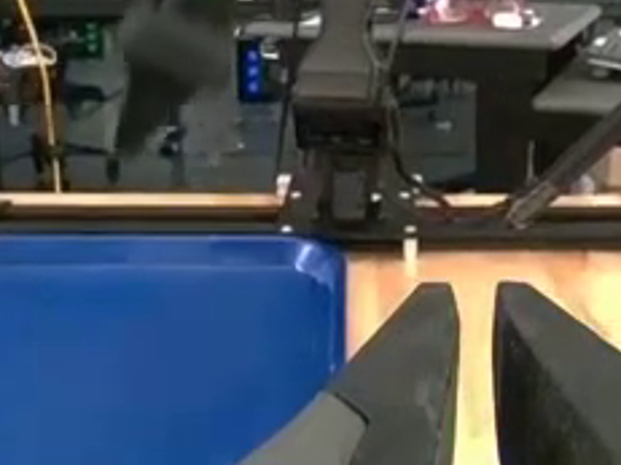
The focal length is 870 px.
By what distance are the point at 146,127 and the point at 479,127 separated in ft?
2.598

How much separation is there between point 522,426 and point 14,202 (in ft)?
2.836

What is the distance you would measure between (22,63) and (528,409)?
277.3 cm

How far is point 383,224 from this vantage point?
0.792 m

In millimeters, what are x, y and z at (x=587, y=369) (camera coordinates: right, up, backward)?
(25, -12, -78)

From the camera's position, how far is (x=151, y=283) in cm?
72.2

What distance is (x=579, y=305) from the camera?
67.4 cm

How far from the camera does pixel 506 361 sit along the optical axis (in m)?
0.091

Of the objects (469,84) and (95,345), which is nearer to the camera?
(95,345)

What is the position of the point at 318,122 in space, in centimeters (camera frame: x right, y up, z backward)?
(0.8, 9.5, -74.8)

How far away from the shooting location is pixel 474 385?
1.829 ft

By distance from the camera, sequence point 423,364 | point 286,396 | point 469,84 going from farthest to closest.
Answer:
point 469,84 → point 286,396 → point 423,364

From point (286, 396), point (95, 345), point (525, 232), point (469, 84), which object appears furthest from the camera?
point (469, 84)

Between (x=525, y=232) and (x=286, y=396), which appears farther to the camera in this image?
(x=525, y=232)

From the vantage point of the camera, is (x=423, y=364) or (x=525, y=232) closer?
(x=423, y=364)

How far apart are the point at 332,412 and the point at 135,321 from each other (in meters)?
0.603

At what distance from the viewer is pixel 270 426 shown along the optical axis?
51.8 centimetres

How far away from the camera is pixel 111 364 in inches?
23.43

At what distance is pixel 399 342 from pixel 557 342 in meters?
0.015

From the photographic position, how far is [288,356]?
59.9cm

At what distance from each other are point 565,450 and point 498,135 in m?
1.193

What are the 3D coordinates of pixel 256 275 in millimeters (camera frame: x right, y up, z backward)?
(-43, -35, -735)

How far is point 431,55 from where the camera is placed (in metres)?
1.188
